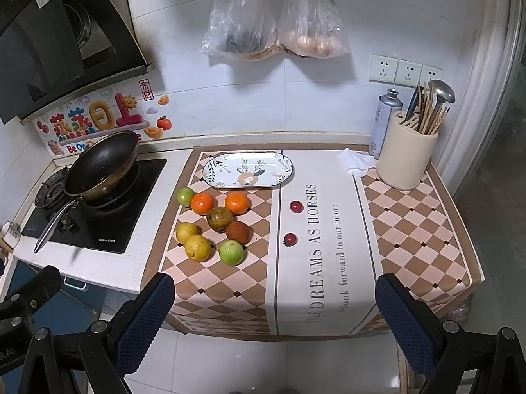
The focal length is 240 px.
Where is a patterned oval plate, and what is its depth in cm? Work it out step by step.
Position in the image: (240, 170)
Edge pixels: (202, 171), (292, 169)
Apparent size = sqrt((292 - 202)**2 + (171 - 169)**2) = 90 px
Real size ~ 27.6 cm
Distance from the camera = focal length * real size / apparent size = 240 * 27.6 / 90 = 73.6 cm
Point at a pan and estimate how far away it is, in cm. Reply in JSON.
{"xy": [105, 163], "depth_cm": 70.8}
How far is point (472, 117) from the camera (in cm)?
53.8
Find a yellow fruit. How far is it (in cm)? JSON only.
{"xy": [197, 246], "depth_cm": 51.1}
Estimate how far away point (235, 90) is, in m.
0.69
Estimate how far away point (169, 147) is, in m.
0.84
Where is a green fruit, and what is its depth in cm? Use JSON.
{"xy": [231, 253], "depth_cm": 50.8}
